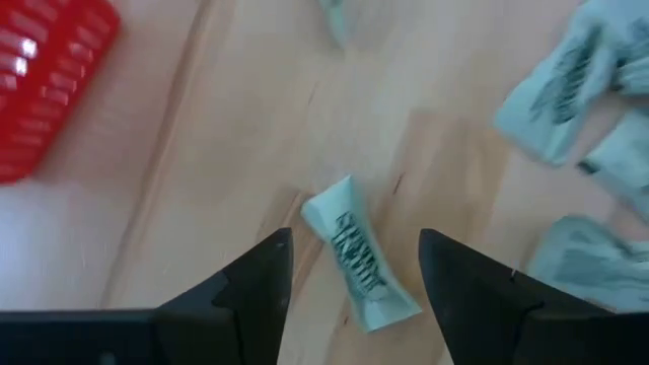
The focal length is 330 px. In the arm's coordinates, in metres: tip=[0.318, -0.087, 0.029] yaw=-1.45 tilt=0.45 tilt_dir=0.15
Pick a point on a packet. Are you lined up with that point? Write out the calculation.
Packet: at (383, 304)
Where the gripper would land: (354, 239)
Gap right in the picture ≈ 0.012 m
Gap up in the picture ≈ -0.027 m
Picture right, in the arm's axes = (cos(yaw), sin(yaw)) = (cos(-1.45), sin(-1.45)) = (0.121, -0.993)
Picture up, in the arm's axes = (-sin(yaw), cos(yaw)) = (0.993, 0.121)
Move = gap right · picture right + gap up · picture up = 0.012 · (0.121, -0.993) + (-0.027) · (0.993, 0.121) = (-0.025, -0.015) m
New position = tip + move = (0.318, -0.087) + (-0.025, -0.015) = (0.293, -0.102) m
Distance to move = √((-0.025)² + (-0.015)²) = 0.029 m
Lined up (within 0.02 m)? 0.029 ≥ 0.02, so no
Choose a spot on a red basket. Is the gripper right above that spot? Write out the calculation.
Red basket: at (57, 31)
Where the gripper would land: (354, 239)
Gap right in the picture ≈ -0.110 m
Gap up in the picture ≈ 0.077 m
Picture right, in the arm's axes = (cos(yaw), sin(yaw)) = (cos(-1.45), sin(-1.45)) = (0.121, -0.993)
Picture up, in the arm's axes = (-sin(yaw), cos(yaw)) = (0.993, 0.121)
Move = gap right · picture right + gap up · picture up = -0.110 · (0.121, -0.993) + 0.077 · (0.993, 0.121) = (0.063, 0.119) m
New position = tip + move = (0.318, -0.087) + (0.063, 0.119) = (0.381, 0.032) m
Distance to move = √(0.063² + 0.119²) = 0.135 m
Lined up (within 0.02 m)? 0.135 ≥ 0.02, so no
